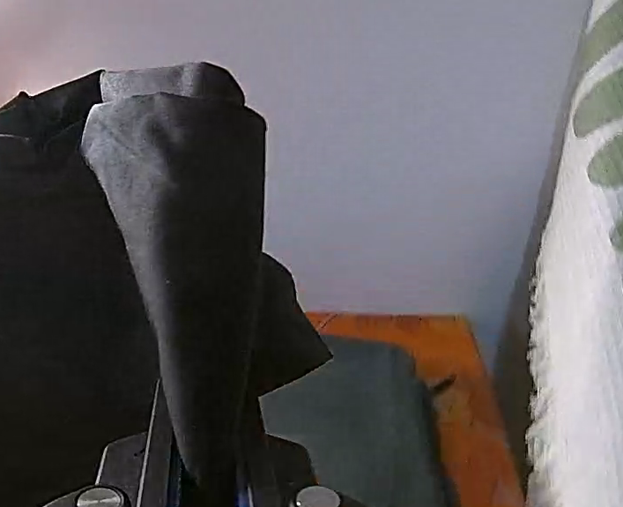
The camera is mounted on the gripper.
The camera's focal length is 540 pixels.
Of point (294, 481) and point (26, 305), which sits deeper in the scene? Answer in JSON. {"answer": "point (26, 305)"}
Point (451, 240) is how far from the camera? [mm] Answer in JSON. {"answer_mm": 515}
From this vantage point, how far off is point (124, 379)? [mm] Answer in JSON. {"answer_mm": 144}
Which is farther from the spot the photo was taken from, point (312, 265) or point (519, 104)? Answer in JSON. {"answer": "point (312, 265)"}
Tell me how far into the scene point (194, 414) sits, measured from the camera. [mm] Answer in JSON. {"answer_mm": 88}
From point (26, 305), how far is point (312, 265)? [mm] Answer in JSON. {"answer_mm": 396}
